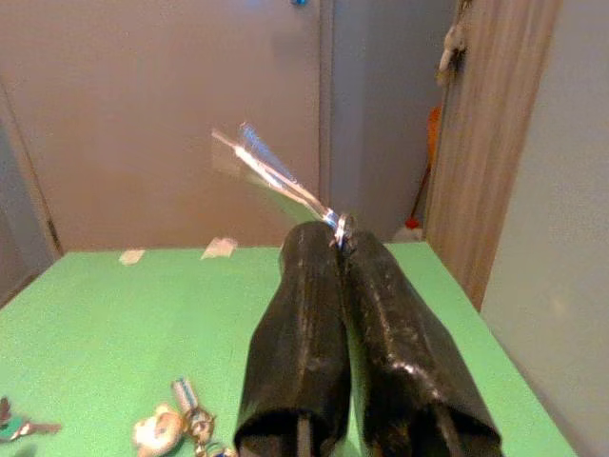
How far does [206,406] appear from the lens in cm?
33.5

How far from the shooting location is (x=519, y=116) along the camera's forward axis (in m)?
0.568

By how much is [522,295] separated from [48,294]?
562 millimetres

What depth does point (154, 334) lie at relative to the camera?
42.5 cm

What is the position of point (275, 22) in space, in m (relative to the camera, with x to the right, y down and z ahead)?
(-0.072, -0.497, 0.951)

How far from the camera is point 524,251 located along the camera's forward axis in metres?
0.378

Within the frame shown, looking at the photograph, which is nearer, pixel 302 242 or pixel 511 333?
pixel 302 242

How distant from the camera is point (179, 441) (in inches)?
11.96

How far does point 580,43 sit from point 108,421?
0.497 m

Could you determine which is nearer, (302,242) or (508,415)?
(302,242)

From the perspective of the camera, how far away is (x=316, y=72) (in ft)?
3.297

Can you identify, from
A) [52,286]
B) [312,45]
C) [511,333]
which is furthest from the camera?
[312,45]

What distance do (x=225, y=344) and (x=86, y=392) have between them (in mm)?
133

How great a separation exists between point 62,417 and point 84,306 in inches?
6.80

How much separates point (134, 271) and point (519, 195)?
49.3cm

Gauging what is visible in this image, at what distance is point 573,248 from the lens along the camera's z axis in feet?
1.048

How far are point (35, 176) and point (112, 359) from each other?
36.93 inches

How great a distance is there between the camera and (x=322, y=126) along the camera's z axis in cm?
106.5

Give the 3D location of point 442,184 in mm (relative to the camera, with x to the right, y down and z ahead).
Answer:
(302, -87, 843)

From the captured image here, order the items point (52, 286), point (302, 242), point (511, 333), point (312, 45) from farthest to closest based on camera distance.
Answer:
point (312, 45) > point (52, 286) > point (511, 333) > point (302, 242)

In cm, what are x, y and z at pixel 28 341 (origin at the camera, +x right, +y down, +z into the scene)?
(-30.0, 12.7, 41.9)

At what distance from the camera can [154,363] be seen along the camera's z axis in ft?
1.263
